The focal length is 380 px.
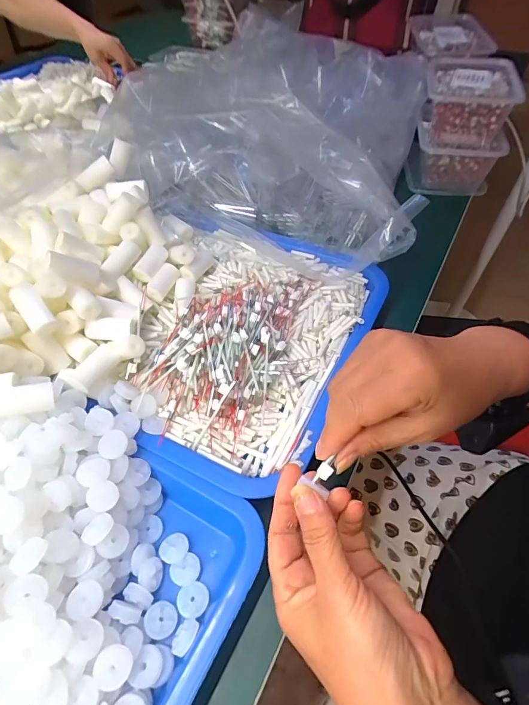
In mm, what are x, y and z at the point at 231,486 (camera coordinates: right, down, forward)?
(-25, 102, 289)

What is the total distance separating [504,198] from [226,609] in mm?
1187

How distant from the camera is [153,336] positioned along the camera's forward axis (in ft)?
1.25

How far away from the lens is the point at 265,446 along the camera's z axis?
335 mm

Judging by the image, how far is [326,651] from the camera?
18.9cm

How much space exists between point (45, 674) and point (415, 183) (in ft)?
2.17

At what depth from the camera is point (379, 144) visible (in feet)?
1.76

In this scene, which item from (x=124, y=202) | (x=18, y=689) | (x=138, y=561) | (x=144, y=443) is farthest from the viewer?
(x=124, y=202)

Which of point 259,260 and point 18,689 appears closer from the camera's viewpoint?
point 18,689

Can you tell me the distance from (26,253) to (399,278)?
40.8 cm

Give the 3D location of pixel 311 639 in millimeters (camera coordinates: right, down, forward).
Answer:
(25, 149, 197)

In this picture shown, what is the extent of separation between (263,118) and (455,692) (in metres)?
0.52

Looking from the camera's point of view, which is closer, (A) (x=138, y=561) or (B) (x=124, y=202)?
(A) (x=138, y=561)

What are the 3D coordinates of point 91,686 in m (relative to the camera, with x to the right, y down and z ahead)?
(-0.098, 0.191, 0.220)

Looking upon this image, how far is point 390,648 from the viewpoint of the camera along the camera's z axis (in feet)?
0.59

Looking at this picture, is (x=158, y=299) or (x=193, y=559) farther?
(x=158, y=299)

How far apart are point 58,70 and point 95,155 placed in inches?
27.10

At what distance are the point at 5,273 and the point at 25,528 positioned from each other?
0.21 metres

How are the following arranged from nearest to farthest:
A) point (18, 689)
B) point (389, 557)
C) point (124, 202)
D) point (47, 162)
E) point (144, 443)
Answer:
point (18, 689) → point (144, 443) → point (124, 202) → point (47, 162) → point (389, 557)

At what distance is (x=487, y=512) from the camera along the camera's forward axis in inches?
16.61

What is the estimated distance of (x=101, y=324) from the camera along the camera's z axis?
0.35 meters

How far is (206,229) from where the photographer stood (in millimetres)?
496

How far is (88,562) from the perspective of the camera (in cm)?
25.4
